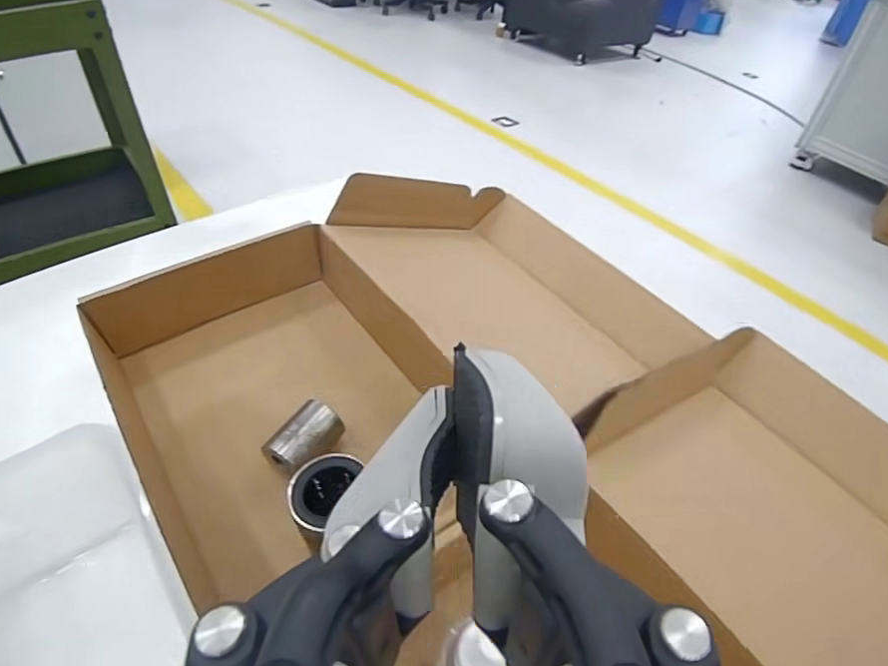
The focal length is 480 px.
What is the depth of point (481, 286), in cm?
46.5
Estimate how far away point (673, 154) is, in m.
2.239
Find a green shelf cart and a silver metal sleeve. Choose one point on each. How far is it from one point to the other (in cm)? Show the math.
Green shelf cart: pixel (126, 106), depth ≈ 67.8 cm
Silver metal sleeve: pixel (302, 431), depth ≈ 35.8 cm
Difference in the image plane ≈ 58.7 cm
Depth difference = 67.8 - 35.8 = 32.0 cm
Total distance = √(difference in the image plane² + depth difference²) = √(58.7² + 32.0²) = 66.9 cm
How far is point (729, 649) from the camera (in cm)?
25.2
